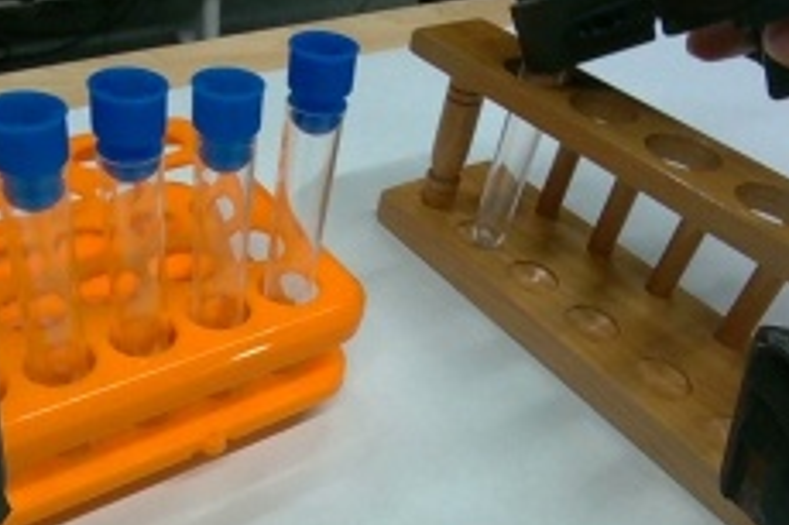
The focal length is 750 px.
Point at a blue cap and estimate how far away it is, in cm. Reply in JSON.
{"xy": [228, 90], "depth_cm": 16.1}
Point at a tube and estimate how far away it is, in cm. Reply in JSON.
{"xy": [22, 114], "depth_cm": 14.0}
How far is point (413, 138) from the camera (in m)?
0.391
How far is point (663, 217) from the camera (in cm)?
35.1
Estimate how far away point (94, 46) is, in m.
1.913
